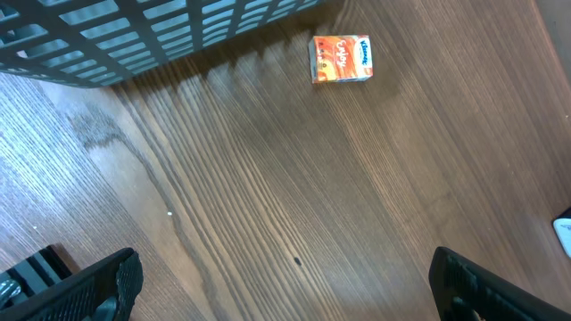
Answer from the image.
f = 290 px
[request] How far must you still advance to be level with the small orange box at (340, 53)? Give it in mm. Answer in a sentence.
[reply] Measured along the approach axis, the fingertips are short of the small orange box at (340, 53) by 296 millimeters.
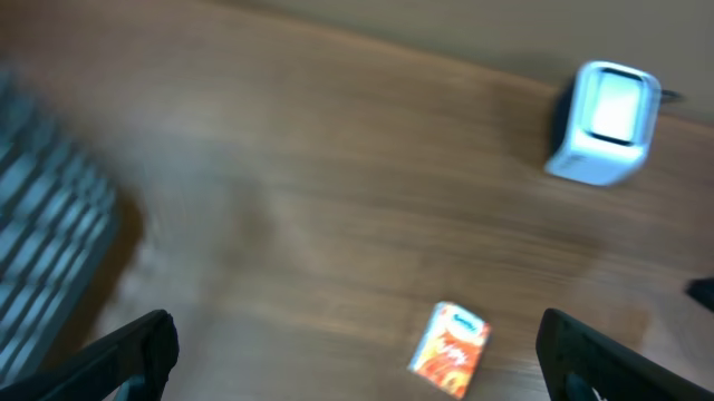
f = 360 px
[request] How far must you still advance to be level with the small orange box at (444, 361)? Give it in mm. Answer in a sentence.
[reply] Measured along the approach axis, the fingertips are short of the small orange box at (444, 361) by 169 millimeters.
